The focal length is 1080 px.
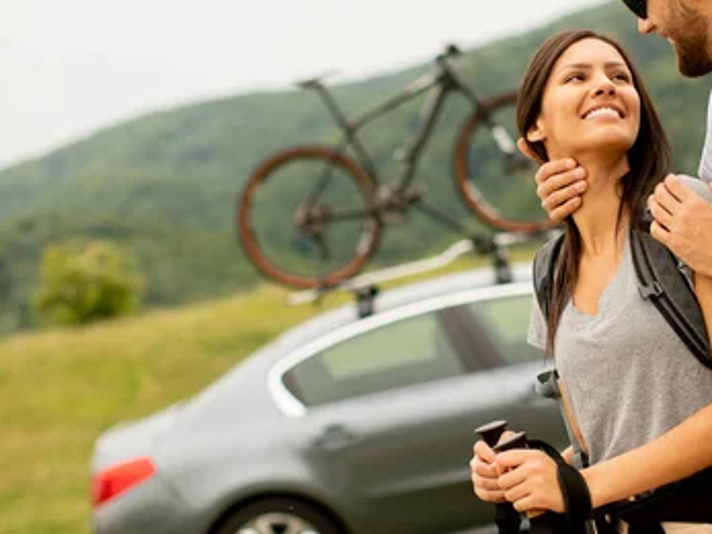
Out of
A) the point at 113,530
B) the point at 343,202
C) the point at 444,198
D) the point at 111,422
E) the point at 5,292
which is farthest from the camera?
the point at 5,292

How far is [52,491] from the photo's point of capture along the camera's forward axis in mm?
11698

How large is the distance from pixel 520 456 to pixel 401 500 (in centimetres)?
359

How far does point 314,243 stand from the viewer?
8249 mm

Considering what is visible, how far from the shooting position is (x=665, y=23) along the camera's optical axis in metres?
1.91

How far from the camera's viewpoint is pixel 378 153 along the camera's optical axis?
47.8 metres

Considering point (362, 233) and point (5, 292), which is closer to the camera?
point (362, 233)

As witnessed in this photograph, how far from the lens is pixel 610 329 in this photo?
2033 millimetres

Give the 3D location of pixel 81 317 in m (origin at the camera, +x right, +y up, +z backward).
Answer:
(-6.66, -1.21, -26.91)

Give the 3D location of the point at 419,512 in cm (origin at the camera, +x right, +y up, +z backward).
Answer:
(33, -126, -556)

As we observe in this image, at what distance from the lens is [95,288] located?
26.9 meters

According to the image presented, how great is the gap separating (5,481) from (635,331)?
1158cm

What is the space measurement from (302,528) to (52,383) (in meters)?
10.9

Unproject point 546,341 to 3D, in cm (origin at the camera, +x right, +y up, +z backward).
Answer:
(42, -16, -234)

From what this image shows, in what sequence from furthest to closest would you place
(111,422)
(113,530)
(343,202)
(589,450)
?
(111,422), (343,202), (113,530), (589,450)

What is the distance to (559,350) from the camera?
2190mm

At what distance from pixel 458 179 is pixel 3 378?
10.7 m

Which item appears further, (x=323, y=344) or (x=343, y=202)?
(x=343, y=202)

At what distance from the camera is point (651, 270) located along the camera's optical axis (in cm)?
200

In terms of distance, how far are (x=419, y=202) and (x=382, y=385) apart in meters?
2.62

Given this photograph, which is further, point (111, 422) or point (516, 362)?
point (111, 422)

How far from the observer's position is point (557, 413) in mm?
5478

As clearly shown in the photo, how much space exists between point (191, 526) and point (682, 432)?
4088 mm
